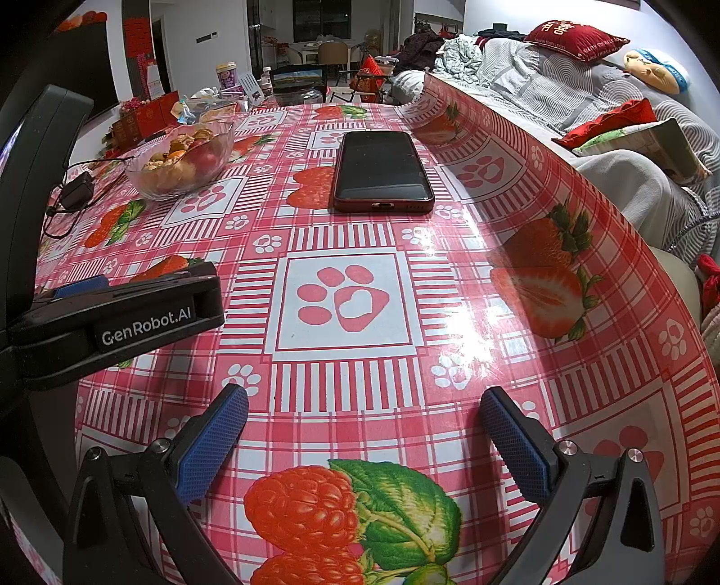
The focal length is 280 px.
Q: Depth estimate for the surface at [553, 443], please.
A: 6.5 centimetres
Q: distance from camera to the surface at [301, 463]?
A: 9.9 centimetres
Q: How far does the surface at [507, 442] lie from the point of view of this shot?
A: 8.2 centimetres
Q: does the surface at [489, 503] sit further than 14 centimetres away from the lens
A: no
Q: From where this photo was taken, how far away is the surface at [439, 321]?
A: 13.9 centimetres
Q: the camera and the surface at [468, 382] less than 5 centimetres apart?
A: no
